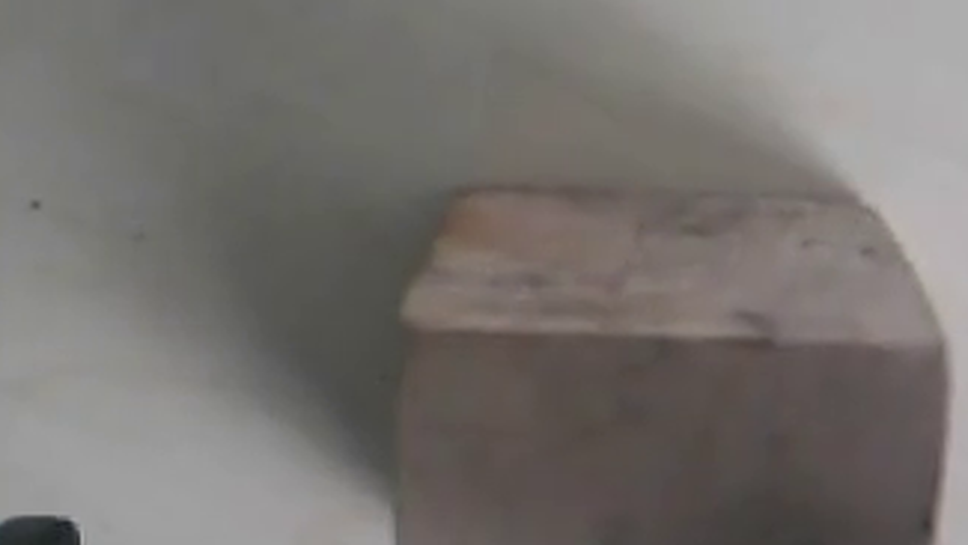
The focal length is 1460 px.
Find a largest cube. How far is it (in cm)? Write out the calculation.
Location: (674, 397)
Opposite edges: (401, 508), (934, 519)
Span in the image = √((934 - 401)² + (519 - 508)²) = 533 px
Real span ≈ 3.8 cm
Distance = focal length · real span / span in the image = 1460 · 3.8 / 533 = 10.4 cm
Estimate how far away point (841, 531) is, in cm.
10.3
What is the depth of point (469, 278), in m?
0.114
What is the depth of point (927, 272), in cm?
14.0
